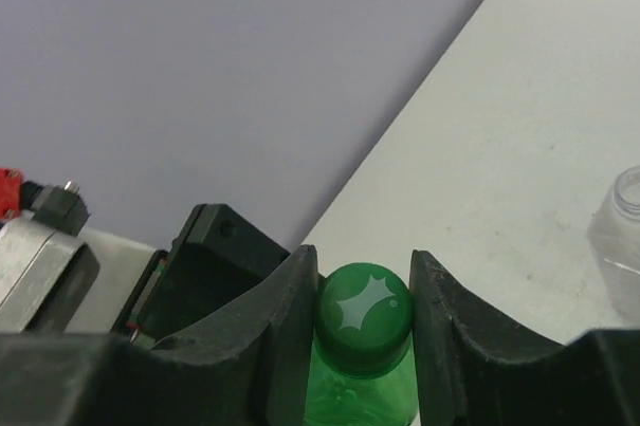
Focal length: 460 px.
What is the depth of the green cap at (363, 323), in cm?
13.0
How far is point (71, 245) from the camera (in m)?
0.149
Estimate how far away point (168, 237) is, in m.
0.644
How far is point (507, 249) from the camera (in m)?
0.599
